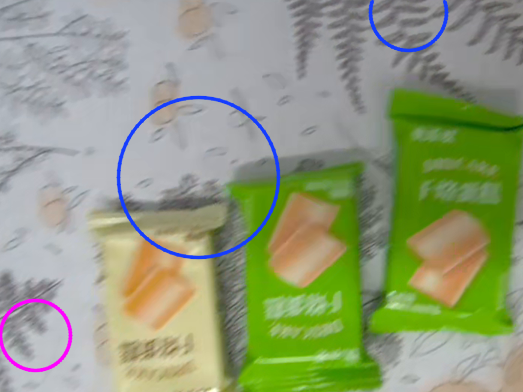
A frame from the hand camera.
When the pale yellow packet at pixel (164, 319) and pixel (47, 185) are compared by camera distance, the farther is pixel (47, 185).
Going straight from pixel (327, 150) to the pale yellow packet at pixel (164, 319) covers 9.0 centimetres.
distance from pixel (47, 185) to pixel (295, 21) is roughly 12.2 centimetres
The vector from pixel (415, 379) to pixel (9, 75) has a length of 20.8 centimetres.
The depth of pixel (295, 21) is 22.1 centimetres.
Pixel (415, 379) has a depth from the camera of 19.1 centimetres.
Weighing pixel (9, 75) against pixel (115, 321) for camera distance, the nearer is pixel (115, 321).
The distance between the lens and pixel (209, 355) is 18.9 centimetres.
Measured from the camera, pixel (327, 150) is 21.1 centimetres away.
